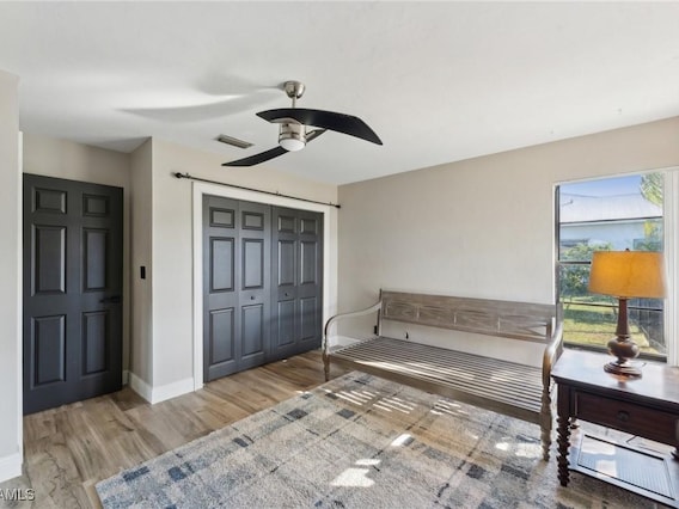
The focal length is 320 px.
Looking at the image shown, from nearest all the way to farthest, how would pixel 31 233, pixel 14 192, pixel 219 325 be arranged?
pixel 14 192, pixel 31 233, pixel 219 325

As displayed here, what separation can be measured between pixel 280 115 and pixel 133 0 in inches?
28.0

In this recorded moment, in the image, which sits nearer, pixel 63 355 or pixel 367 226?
pixel 63 355

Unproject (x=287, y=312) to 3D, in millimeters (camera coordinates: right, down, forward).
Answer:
(-667, 737, 4060)

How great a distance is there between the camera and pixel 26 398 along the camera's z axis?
2535mm

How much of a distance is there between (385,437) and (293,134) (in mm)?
2117

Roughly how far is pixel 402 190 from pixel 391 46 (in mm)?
2413

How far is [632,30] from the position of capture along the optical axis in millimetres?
1497

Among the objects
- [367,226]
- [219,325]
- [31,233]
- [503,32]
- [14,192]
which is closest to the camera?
[503,32]

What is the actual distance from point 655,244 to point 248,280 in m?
3.70

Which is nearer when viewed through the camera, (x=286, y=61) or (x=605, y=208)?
(x=286, y=61)

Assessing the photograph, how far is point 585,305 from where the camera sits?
2.87m

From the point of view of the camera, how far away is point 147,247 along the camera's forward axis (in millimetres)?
2871

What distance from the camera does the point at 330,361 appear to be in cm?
320

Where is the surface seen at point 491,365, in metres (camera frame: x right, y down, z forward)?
(1.38, 1.00, 2.92)

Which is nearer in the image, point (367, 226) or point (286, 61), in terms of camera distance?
point (286, 61)

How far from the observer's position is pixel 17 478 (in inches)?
70.7

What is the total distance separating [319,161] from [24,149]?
259 centimetres

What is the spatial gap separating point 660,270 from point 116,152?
170 inches

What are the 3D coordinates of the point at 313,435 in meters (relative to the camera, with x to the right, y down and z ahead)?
(-0.19, 1.29, 2.28)

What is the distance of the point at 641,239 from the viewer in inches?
103

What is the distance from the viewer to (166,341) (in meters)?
2.89

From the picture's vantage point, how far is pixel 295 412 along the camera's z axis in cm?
261
